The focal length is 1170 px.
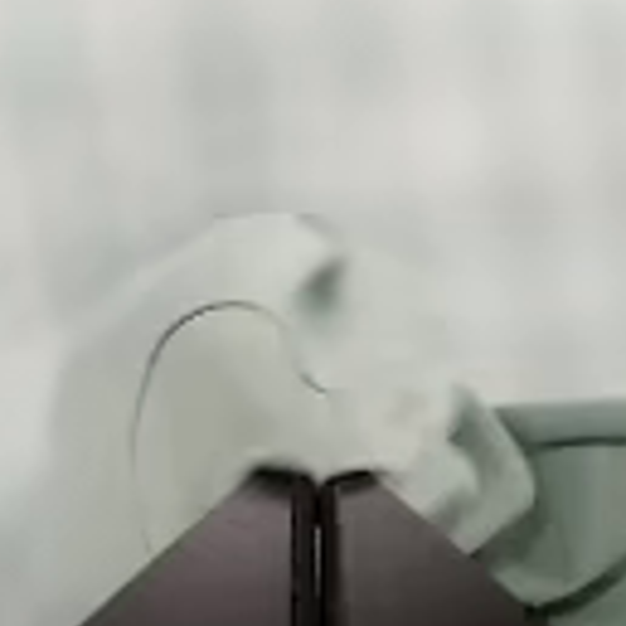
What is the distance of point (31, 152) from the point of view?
466 millimetres

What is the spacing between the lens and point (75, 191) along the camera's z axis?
1.556 ft

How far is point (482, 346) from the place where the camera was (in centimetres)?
55.8

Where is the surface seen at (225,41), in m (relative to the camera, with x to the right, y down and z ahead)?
(-0.038, -0.118, 0.504)

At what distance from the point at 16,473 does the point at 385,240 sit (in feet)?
0.636

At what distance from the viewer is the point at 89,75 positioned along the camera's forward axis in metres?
0.476

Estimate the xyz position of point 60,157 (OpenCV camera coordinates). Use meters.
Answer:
(-0.102, -0.063, 0.471)

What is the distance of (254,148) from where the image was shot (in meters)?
0.511

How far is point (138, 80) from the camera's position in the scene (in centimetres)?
48.6

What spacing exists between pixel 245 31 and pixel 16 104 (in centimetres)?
10.7

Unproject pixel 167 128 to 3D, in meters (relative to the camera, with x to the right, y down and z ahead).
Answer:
(-0.061, -0.078, 0.492)

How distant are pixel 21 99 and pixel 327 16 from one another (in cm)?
14.6

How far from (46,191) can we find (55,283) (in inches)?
1.46

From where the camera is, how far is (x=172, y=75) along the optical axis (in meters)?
0.493

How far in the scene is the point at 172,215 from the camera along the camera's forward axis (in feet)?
1.619

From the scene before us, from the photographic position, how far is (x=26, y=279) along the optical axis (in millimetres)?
466

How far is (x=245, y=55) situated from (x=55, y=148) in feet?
0.311

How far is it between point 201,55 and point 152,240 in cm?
8.2
